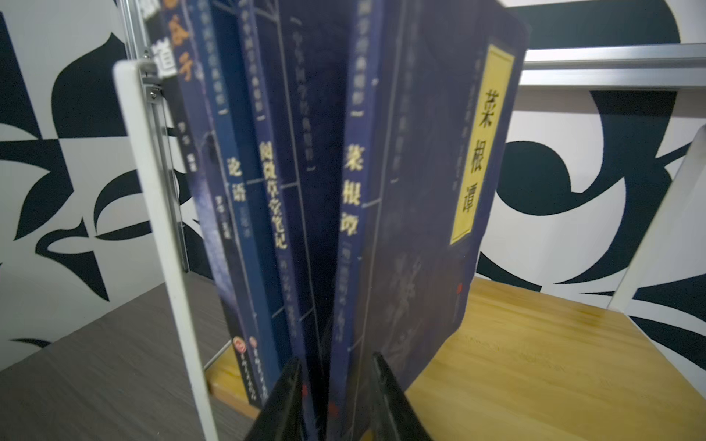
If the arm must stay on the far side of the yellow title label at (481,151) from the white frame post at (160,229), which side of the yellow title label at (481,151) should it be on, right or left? right
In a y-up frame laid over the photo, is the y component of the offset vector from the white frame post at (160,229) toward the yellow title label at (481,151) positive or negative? positive
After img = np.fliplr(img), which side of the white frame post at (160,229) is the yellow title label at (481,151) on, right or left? left
